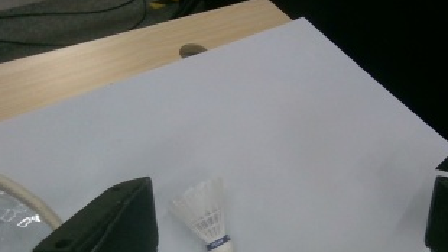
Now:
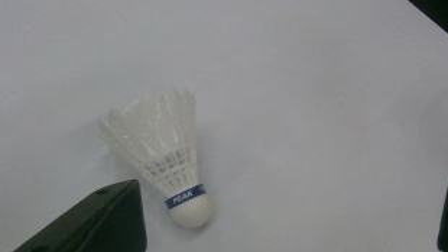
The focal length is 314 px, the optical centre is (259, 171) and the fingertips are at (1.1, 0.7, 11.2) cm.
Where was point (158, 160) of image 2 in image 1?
[202, 220]
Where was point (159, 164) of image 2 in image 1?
[203, 223]
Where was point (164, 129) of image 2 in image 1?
[205, 202]
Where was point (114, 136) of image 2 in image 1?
[178, 209]
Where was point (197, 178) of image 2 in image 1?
[225, 231]
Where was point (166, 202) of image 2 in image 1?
[206, 246]
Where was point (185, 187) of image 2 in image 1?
[218, 236]
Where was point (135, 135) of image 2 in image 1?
[189, 207]
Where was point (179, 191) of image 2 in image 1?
[215, 239]
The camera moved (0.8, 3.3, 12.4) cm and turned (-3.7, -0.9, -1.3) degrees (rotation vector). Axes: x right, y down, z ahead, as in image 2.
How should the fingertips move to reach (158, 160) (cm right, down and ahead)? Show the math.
Same point in image 1: (202, 220)
Lens distortion: small
With the camera's turn undone = (202, 220) rotated by (3.7, 0.9, 1.3) degrees = (207, 198)
Parallax in x = 207 - 158 = 49 px
Pixels from centre = 207 - 259 = -52 px
Depth = (focal length · move right - pixels from centre · move ahead) / parallax = (314 · 0.8 - (-52) · 12.4) / 49 = (251.2 - (-644.8)) / 49 = 896 / 49 = 18.3 cm
Right of the camera = (x - centre x) · depth / focal length = (158 - 259) · 18.3 / 314 = -5.9 cm
Down from the camera = (y - centre y) · depth / focal length = (160 - 171) · 18.3 / 314 = -0.6 cm
From the fingertips = (right, down, depth) - fingertips = (-5.9, -0.6, 18.3) - (1.1, 0.7, 11.2) = (-7.0, -1.3, 7.1) cm
Between the fingers? no
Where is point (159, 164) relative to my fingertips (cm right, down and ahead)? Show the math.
Same point in image 1: (203, 223)
Lens distortion: small
With the camera's turn undone = (203, 223) rotated by (3.7, 0.9, 1.3) degrees = (208, 201)
Parallax in x = 208 - 159 = 49 px
Pixels from centre = 208 - 259 = -51 px
Depth = (focal length · move right - pixels from centre · move ahead) / parallax = (314 · 0.8 - (-51) · 12.4) / 49 = (251.2 - (-632.4)) / 49 = 883.6 / 49 = 18.0 cm
Right of the camera = (x - centre x) · depth / focal length = (159 - 259) · 18.0 / 314 = -5.7 cm
Down from the camera = (y - centre y) · depth / focal length = (164 - 171) · 18.0 / 314 = -0.4 cm
From the fingertips = (right, down, depth) - fingertips = (-5.7, -0.4, 18.0) - (1.1, 0.7, 11.2) = (-6.8, -1.1, 6.8) cm
Between the fingers? no
